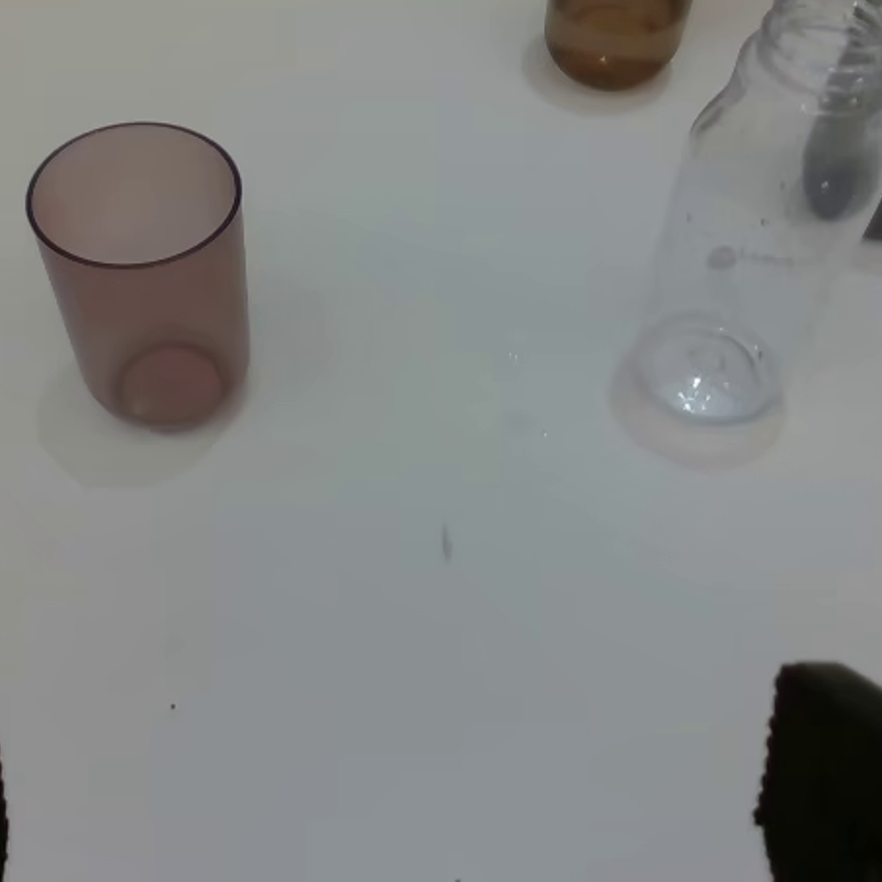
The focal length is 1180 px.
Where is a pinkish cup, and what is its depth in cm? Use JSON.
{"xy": [143, 272], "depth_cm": 38.7}
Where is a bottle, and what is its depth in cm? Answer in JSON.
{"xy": [760, 239], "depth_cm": 41.3}
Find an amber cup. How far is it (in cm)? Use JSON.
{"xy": [619, 6], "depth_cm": 55.0}
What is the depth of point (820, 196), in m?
0.39
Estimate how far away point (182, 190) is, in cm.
44.0
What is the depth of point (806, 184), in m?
0.39
